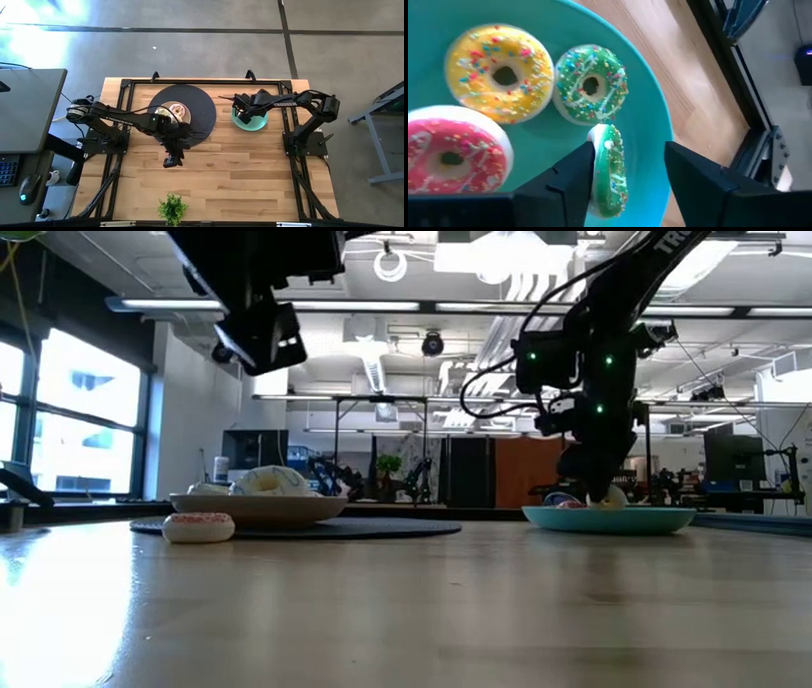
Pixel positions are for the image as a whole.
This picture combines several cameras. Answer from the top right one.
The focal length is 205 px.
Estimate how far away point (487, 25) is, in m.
0.093
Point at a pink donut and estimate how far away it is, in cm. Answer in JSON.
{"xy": [452, 161], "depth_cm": 8.3}
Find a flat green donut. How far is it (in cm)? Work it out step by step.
Location: (591, 85)
Opposite edges: (590, 45), (590, 124)
Span in pixels = 124 − 45 = 79 px
Physical span ≈ 4.6 cm
Distance from the camera = focal length × physical span ÷ span in pixels = 205 × 4.6 ÷ 79 = 11.9 cm
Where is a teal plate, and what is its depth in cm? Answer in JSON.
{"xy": [433, 25], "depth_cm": 8.3}
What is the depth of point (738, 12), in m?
0.185
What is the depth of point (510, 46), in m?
0.094
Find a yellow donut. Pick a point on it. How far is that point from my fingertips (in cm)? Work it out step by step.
Where the fingertips would meet: pixel (632, 149), depth ≈ 10.9 cm
Yellow donut: pixel (499, 72), depth ≈ 10.1 cm
Forward = object depth − fingertip depth = 10.1 − 10.9 = -0.8 cm
Right of the fingertips ≈ -6.7 cm
Down from the fingertips ≈ -3.9 cm
Straight-line distance = √(forward² + right² + down²) = √((-0.8)² + (-6.7)² + (-3.9)²) = 7.8 cm
